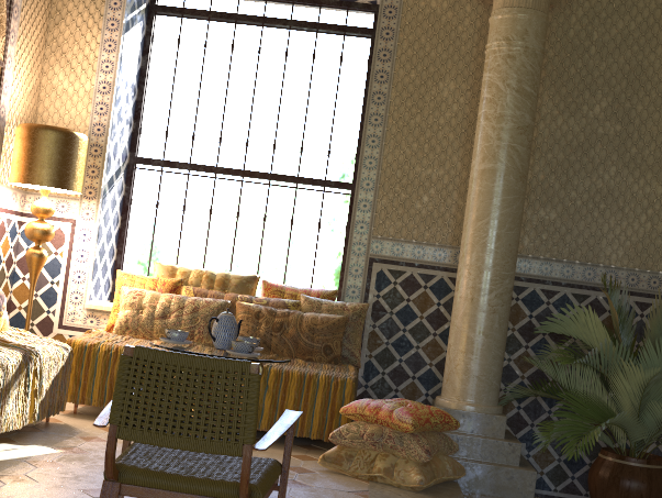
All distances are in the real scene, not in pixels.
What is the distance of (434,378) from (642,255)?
2574mm

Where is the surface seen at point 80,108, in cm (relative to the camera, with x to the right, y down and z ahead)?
(-280, -157, 1085)

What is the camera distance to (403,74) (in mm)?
10687

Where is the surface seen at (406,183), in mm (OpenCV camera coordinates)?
(821, -713, 10633)

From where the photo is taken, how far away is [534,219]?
10.6 meters

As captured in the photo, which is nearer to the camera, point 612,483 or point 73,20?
point 612,483

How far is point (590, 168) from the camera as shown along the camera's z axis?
1055 centimetres

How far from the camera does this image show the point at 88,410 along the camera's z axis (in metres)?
9.75

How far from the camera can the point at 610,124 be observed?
10552mm

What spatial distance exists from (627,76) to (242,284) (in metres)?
4.68

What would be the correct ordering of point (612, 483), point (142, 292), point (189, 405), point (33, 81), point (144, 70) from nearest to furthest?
1. point (189, 405)
2. point (612, 483)
3. point (142, 292)
4. point (33, 81)
5. point (144, 70)

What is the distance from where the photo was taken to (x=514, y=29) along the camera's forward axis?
31.9ft

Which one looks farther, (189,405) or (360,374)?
(360,374)

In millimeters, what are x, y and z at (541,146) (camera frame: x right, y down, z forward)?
(2264, -1095, 10580)

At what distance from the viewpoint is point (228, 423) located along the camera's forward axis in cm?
418

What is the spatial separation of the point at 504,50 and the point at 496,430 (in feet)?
12.3

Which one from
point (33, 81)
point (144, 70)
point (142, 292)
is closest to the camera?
point (142, 292)

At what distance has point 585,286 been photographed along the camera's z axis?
34.4 ft

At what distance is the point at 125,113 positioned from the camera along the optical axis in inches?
448

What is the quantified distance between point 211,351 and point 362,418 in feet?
5.88

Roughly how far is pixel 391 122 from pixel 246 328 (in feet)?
9.11

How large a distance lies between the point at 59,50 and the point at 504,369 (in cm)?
606

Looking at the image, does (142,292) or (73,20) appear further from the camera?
(73,20)
